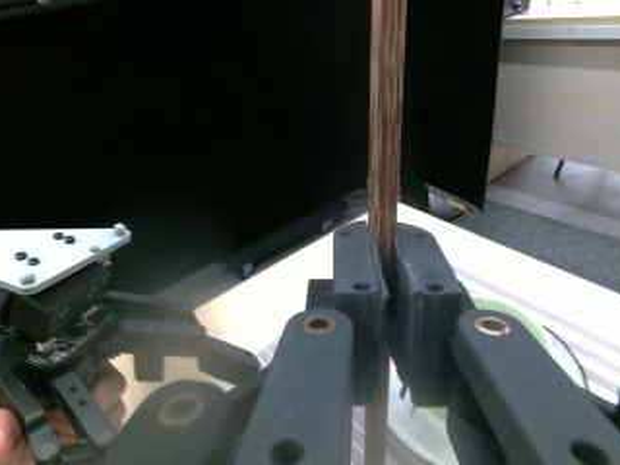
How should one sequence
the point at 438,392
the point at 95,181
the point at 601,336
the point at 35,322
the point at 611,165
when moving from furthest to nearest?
the point at 611,165
the point at 95,181
the point at 601,336
the point at 35,322
the point at 438,392

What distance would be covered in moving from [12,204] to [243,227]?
2.184ft

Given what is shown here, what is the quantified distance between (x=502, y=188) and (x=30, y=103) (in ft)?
5.805

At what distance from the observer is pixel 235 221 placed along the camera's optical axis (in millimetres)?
1503

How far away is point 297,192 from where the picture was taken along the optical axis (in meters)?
1.625

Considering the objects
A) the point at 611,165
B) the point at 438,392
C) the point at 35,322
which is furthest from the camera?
the point at 611,165

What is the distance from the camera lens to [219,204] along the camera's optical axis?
1.436 m

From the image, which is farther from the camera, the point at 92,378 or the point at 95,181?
the point at 95,181

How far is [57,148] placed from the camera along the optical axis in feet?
3.590

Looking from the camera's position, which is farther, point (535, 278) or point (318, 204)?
point (318, 204)

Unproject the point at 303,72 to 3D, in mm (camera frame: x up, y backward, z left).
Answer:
(543, -1429, 21)

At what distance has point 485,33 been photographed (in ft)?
3.956

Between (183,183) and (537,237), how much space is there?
1.284m

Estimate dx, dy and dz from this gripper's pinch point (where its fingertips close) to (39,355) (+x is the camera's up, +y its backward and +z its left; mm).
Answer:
(-58, -116, 157)

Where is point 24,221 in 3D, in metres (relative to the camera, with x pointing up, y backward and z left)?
(0.027, -1.117, 0.721)

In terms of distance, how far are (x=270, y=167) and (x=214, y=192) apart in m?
0.222

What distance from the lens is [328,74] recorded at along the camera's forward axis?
4.888 feet

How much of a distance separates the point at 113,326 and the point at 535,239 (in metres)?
1.605

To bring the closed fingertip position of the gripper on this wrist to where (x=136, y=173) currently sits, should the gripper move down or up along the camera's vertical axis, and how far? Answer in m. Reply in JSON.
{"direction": "up", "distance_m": 0.174}

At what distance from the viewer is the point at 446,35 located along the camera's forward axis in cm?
132.1

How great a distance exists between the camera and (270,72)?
1359 millimetres

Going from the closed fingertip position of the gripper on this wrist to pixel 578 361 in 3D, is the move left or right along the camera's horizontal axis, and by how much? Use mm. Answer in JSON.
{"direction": "right", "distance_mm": 236}

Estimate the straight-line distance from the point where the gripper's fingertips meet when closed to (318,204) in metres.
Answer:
1.616

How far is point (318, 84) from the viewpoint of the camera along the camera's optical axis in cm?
148.1

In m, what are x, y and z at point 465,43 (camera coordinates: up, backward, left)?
(0.591, -1.272, -0.487)

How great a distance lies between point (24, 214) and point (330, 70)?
3.359 ft

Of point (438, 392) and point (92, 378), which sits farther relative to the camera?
point (92, 378)
